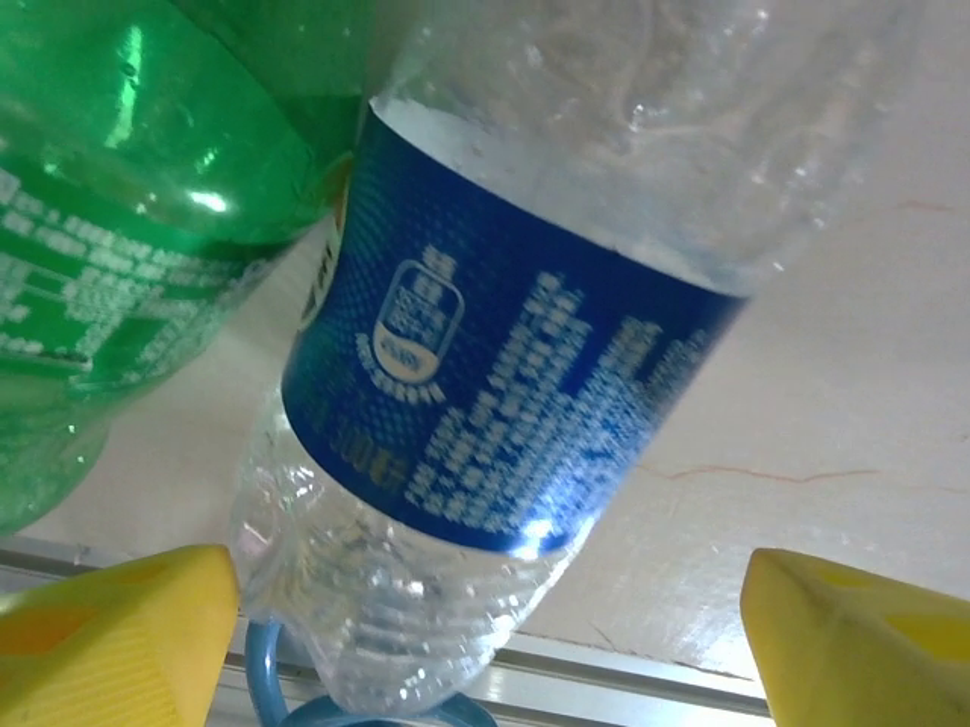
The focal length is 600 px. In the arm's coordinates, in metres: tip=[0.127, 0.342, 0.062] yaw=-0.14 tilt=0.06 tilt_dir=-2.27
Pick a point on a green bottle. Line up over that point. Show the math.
Green bottle: pixel (106, 229)
Going straight down, the gripper lands at: (490, 576)
Offset right in the picture: about -0.038 m
Offset up in the picture: about 0.058 m
Picture right, in the arm's axes = (cos(yaw), sin(yaw)) = (cos(-0.14), sin(-0.14)) = (0.990, -0.140)
Picture up, in the arm's axes = (-sin(yaw), cos(yaw)) = (0.140, 0.990)
Move = offset right * picture right + offset up * picture up = -0.038 * (0.990, -0.140) + 0.058 * (0.140, 0.990) = (-0.029, 0.063) m
Target = tip + move = (0.127, 0.342) + (-0.029, 0.063) = (0.098, 0.405) m
Distance to move = sqrt((-0.029)^2 + 0.063^2) = 0.069 m
Lined up already (within 0.02 m)? 0.069 >= 0.02, so no
